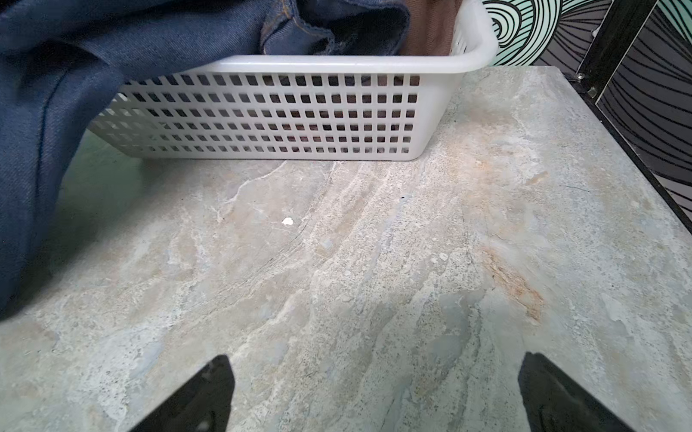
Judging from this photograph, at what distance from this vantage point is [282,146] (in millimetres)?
251

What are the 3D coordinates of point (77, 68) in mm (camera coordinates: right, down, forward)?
(-140, -72, 161)

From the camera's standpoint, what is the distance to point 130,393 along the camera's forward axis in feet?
0.548

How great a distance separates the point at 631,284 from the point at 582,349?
2.58 inches

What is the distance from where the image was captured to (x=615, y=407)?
14.6cm

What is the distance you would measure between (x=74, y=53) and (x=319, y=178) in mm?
160

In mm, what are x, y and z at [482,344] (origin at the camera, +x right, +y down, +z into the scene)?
(82, 71, 169)

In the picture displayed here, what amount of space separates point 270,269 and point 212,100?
117mm

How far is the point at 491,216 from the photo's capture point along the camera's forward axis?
0.224 metres

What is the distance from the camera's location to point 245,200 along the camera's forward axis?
0.246 metres

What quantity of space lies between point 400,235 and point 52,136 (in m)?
0.206

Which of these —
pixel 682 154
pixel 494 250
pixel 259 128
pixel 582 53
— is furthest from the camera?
pixel 582 53

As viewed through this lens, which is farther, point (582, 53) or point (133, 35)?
point (582, 53)

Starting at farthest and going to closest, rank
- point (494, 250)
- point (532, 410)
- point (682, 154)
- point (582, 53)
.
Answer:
point (582, 53) > point (682, 154) > point (494, 250) > point (532, 410)

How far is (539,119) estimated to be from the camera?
302 mm

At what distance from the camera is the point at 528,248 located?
0.673 ft

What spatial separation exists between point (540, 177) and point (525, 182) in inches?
0.68

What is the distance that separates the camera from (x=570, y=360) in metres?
0.160

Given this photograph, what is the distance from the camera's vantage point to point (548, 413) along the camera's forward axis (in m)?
0.079

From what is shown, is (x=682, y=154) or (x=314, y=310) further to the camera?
(x=682, y=154)

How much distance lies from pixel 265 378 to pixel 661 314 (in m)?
0.247

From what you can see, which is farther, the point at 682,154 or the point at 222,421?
the point at 682,154

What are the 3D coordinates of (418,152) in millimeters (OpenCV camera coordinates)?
(64, -52, 248)
